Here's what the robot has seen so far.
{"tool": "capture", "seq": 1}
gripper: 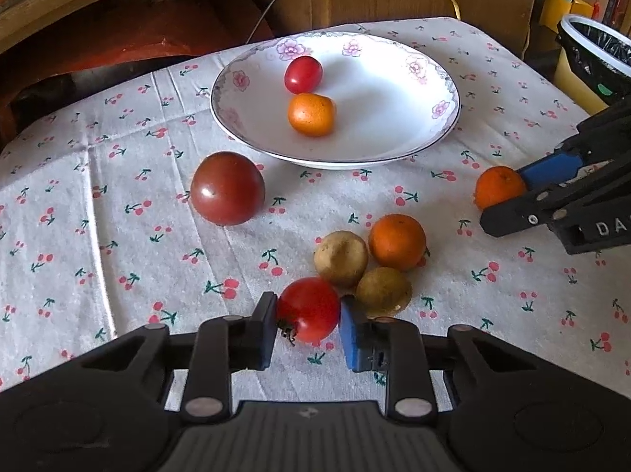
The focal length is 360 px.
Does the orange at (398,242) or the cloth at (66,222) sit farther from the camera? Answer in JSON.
{"estimate": "cloth"}
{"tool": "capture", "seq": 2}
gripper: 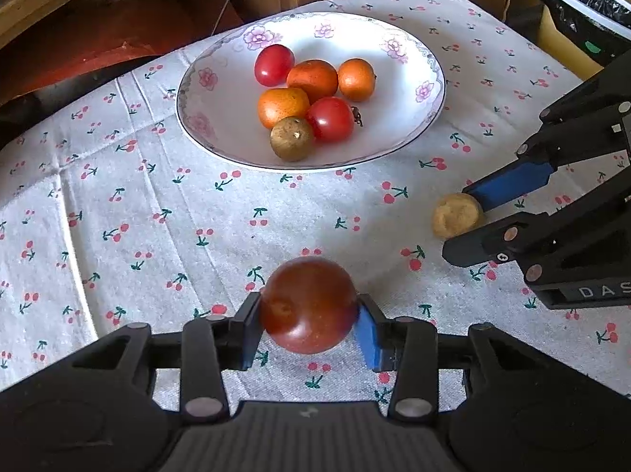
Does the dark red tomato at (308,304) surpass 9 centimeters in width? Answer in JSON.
{"estimate": false}
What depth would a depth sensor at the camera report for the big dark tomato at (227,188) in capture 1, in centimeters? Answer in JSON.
{"estimate_cm": 18.4}
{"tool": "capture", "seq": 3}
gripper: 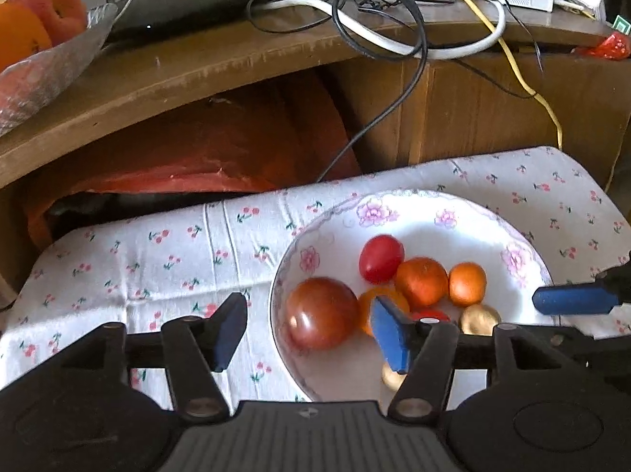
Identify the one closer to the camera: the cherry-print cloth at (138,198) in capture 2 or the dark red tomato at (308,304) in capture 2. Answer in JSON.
{"estimate": "dark red tomato"}
